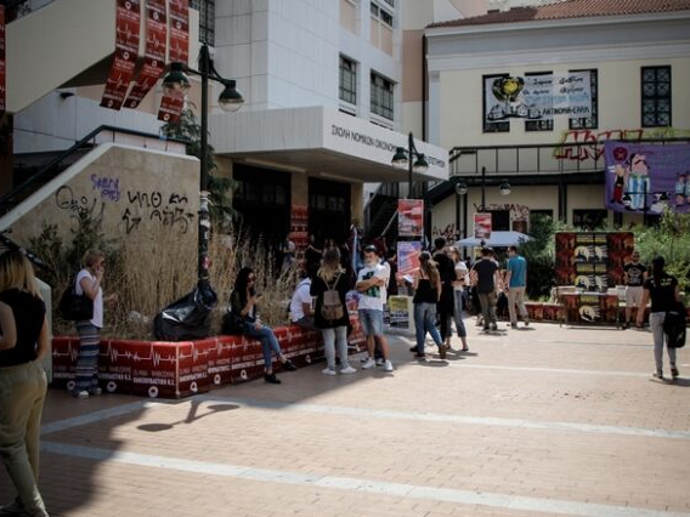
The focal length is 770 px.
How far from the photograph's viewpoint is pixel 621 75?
34.7 m

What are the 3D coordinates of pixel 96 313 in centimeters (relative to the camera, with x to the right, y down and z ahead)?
(-303, 68, 942)

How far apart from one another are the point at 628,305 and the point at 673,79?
19638 mm

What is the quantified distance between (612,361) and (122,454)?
8.90 meters

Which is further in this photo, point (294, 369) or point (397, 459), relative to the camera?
point (294, 369)

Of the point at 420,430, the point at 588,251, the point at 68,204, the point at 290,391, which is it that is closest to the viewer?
the point at 420,430

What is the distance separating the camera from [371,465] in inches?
258

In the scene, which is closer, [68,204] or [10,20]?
[68,204]

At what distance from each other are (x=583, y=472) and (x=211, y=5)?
2239 centimetres

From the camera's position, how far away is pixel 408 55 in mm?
37905

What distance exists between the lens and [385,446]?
283 inches

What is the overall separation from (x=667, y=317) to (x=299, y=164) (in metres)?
16.2

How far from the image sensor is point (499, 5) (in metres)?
46.3

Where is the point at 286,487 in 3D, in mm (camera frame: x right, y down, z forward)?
(-457, 1776, 5962)

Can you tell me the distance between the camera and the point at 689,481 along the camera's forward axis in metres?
6.09

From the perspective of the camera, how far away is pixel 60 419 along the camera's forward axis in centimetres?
817

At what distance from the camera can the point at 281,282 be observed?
1311 centimetres

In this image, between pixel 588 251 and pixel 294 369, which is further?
pixel 588 251

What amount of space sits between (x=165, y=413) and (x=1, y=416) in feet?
11.7

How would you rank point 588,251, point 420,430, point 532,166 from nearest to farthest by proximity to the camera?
point 420,430 < point 588,251 < point 532,166

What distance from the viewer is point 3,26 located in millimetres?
14070

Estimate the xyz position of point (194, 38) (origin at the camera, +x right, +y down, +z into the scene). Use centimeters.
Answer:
(-346, -509, 1777)

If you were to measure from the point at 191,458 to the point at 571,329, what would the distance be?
13.5m
